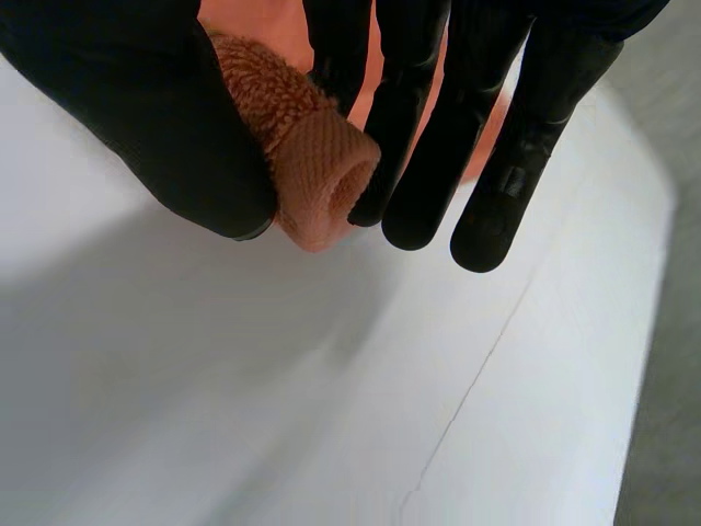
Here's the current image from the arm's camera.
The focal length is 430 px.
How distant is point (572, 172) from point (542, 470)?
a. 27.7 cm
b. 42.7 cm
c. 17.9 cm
a
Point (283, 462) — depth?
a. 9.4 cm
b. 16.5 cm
b
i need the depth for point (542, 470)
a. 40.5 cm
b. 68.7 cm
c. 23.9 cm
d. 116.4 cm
c
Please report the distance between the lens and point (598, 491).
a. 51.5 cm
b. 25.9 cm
b
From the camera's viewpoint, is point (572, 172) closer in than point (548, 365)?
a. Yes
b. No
b
